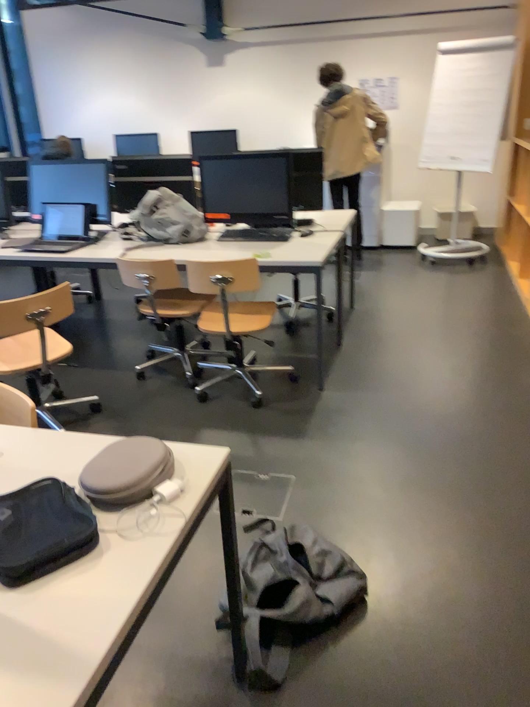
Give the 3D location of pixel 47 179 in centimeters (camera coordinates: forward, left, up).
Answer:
(370, 137, 105)

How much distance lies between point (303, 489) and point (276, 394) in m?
0.84

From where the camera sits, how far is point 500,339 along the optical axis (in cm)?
369

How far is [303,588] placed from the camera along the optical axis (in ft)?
5.96

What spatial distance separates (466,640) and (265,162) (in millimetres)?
2632

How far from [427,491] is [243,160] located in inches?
83.6

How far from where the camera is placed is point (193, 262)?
9.81ft

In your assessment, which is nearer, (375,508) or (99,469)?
(99,469)

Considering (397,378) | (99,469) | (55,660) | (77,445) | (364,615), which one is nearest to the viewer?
(55,660)

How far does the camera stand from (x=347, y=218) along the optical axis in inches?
157

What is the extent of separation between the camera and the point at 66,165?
12.2ft

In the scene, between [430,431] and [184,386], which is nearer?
[430,431]

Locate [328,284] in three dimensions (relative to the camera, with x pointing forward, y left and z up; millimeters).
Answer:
(3320, -366, 347)

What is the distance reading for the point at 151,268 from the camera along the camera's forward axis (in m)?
3.15

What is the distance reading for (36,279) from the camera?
14.5 ft

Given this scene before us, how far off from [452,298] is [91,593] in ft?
13.0

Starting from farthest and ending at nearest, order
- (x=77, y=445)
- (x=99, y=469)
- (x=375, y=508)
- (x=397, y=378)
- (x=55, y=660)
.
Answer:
1. (x=397, y=378)
2. (x=375, y=508)
3. (x=77, y=445)
4. (x=99, y=469)
5. (x=55, y=660)

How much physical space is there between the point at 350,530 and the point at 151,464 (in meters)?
1.16

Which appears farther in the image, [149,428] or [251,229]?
[251,229]

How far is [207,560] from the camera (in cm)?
203

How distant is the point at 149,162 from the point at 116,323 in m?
1.18

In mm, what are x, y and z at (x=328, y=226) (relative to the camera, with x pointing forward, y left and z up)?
(3611, -398, 734)

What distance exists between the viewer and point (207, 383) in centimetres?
333
